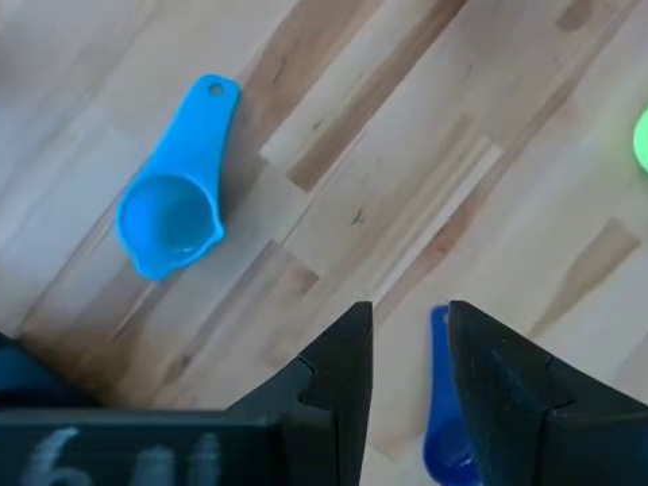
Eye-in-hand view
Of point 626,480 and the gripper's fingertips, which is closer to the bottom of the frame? point 626,480
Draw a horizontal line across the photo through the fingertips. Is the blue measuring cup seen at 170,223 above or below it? above
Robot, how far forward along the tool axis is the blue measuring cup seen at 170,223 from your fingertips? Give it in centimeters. 19.0 cm
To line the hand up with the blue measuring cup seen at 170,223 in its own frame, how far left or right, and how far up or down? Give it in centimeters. 15.2 cm to the left, 3.2 cm down
